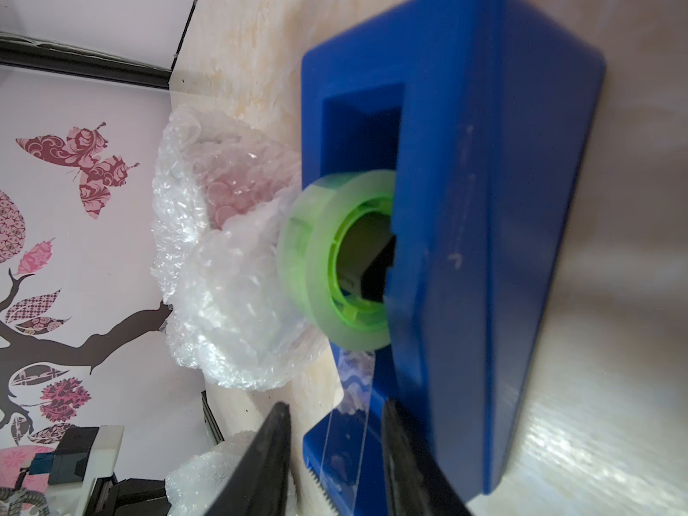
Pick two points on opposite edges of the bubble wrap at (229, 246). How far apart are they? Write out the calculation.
Real size ≈ 12.5 cm
Endpoints: (214, 112), (246, 389)
Apparent size = √((246 − 214)² + (389 − 112)²) = 279 px
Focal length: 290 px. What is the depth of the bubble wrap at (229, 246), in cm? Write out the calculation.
Distance from the camera = focal length × real size ÷ apparent size = 290 × 12.5 ÷ 279 = 13.0 cm
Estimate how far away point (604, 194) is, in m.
0.087
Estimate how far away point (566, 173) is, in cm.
8.4
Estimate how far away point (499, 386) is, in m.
0.096
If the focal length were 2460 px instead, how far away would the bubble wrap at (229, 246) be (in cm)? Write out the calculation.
Distance from the camera = focal length × real size ÷ apparent size = 2460 × 12.5 ÷ 279 = 110.2 cm
